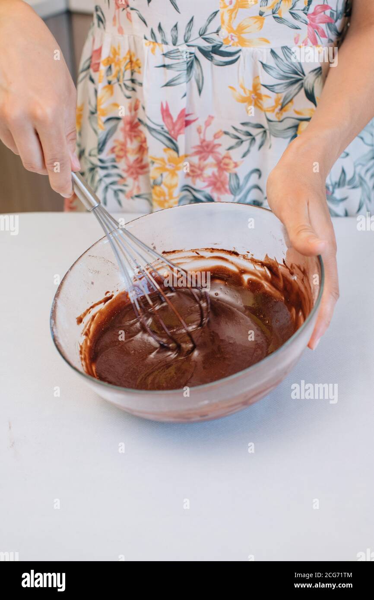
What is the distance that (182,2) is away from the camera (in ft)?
2.74

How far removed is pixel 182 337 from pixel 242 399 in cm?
16

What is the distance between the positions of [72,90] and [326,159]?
345 millimetres

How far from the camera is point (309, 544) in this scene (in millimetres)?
491

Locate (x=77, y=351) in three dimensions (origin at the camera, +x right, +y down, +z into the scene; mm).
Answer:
(-128, 60, 630)

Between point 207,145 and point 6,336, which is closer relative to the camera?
point 6,336

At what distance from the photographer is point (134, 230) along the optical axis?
0.74 metres

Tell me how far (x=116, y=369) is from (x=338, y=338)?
0.92 ft

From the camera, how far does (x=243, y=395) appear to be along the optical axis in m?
0.52

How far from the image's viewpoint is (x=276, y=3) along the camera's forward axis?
0.82 m

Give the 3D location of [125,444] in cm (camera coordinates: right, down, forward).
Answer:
(-7, 16, 59)

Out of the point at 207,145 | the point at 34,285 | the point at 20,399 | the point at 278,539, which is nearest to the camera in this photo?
the point at 278,539

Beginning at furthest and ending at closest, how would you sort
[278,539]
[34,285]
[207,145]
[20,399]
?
1. [207,145]
2. [34,285]
3. [20,399]
4. [278,539]

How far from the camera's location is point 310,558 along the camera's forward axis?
19.0 inches

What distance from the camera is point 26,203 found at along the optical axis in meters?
1.80

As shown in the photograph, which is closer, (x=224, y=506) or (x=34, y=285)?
(x=224, y=506)

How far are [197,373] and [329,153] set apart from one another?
1.20ft

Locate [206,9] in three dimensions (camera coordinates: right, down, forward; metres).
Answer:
(0.03, -0.45, 0.84)

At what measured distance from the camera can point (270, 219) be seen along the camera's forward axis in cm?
69

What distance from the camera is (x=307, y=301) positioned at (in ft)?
2.09

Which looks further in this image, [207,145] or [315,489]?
[207,145]

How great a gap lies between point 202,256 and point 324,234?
8.0 inches

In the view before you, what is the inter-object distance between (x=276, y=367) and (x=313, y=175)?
0.29 metres
